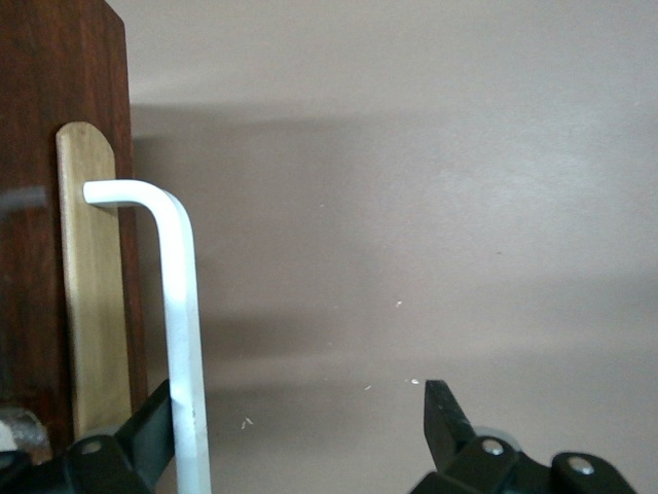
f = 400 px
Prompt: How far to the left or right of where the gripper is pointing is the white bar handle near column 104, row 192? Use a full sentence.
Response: The horizontal offset in the image from the tool tip to the white bar handle near column 104, row 192 is 7.2 centimeters left.

